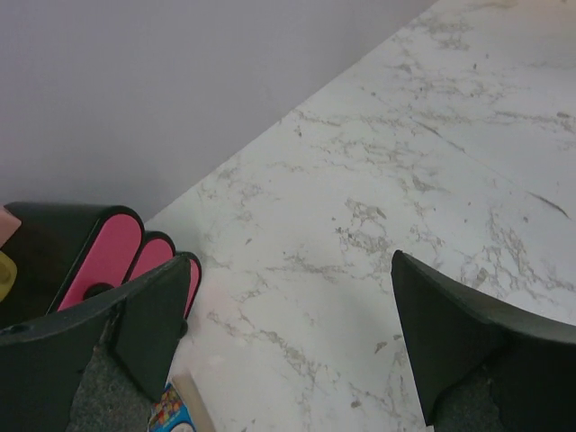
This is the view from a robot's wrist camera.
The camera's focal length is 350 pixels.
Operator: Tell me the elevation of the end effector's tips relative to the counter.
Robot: 10 inches
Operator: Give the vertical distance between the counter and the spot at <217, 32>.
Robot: 7 inches
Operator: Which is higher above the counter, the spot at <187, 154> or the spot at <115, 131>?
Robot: the spot at <115, 131>
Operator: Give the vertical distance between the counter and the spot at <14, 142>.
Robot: 9 inches
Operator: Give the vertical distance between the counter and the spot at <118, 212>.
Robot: 7 inches
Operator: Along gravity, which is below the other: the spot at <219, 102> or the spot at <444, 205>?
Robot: the spot at <444, 205>
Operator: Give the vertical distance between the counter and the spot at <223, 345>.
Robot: 0 inches
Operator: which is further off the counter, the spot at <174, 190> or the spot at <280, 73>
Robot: the spot at <280, 73>
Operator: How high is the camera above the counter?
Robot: 16 inches
